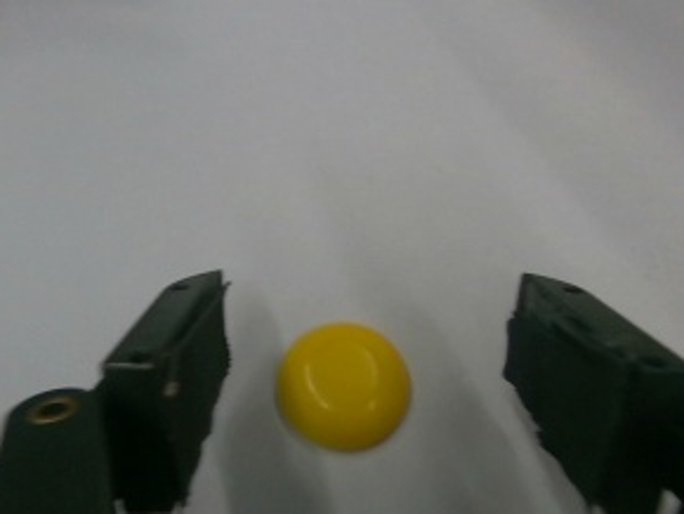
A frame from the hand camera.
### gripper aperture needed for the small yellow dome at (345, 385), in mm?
29

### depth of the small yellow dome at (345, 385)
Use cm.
11.0

